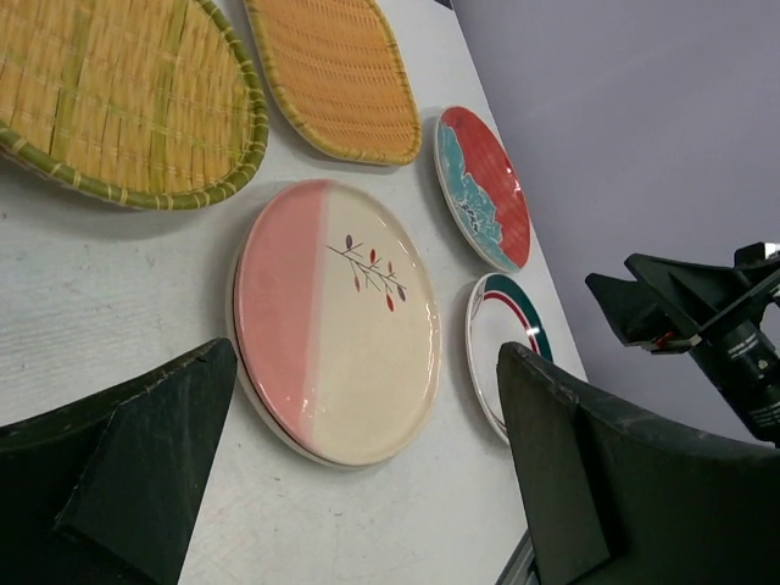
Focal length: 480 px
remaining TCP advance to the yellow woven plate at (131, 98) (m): 0.170
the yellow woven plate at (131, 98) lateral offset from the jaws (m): left 0.135
